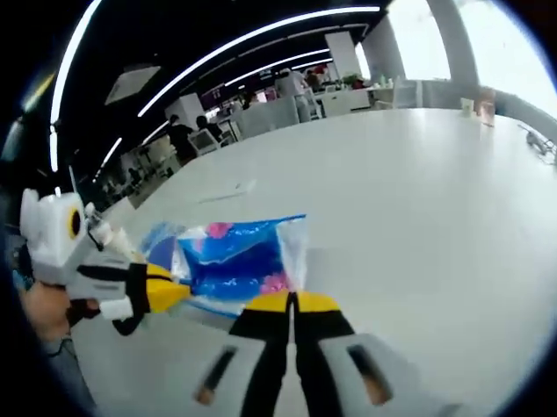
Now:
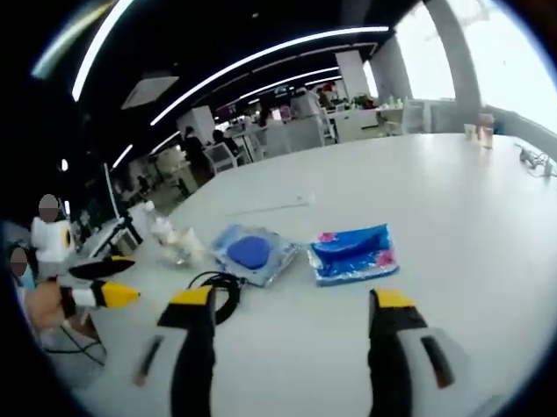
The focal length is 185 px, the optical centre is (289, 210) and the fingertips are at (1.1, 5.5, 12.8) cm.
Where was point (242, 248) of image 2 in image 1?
[161, 250]
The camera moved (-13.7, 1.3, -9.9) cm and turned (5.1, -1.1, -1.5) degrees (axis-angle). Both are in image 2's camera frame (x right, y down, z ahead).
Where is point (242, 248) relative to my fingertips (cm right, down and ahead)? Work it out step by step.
In image 1: (161, 250)
Lens distortion: too large to triangulate
Depth ~ 37.0 cm
Right of the camera ~ -9.9 cm
Down from the camera ~ 8.0 cm
Offset = (right, down, depth) - fingertips = (-9.9, 8.0, 37.0) - (1.1, 5.5, 12.8) = (-11.0, 2.5, 24.2) cm
Would closing now pinch that exact spot? no
